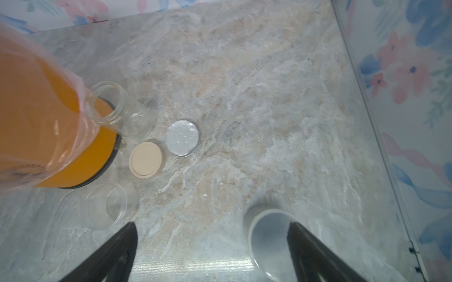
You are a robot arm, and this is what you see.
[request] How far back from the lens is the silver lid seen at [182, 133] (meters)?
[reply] 0.38 m
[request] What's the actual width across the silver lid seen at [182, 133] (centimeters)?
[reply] 9 cm
